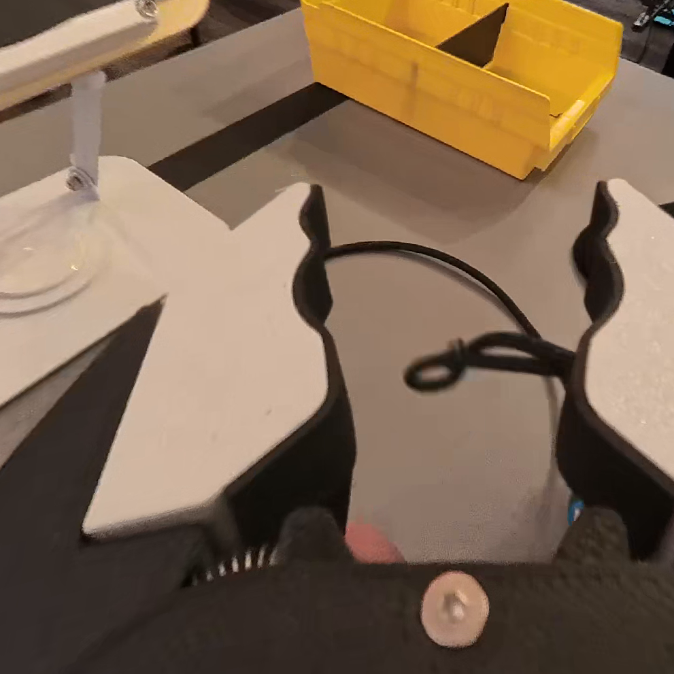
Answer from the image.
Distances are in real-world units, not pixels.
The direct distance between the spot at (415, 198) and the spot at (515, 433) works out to 23.1 centimeters.
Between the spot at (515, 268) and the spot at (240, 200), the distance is 24.3 centimeters.
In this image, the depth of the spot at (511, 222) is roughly 46.8 centimeters.
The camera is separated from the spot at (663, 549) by 6.4 centimeters.
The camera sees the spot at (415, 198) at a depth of 48.6 centimeters.
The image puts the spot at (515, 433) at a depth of 36.3 centimeters.
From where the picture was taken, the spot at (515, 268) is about 44.0 centimeters away.
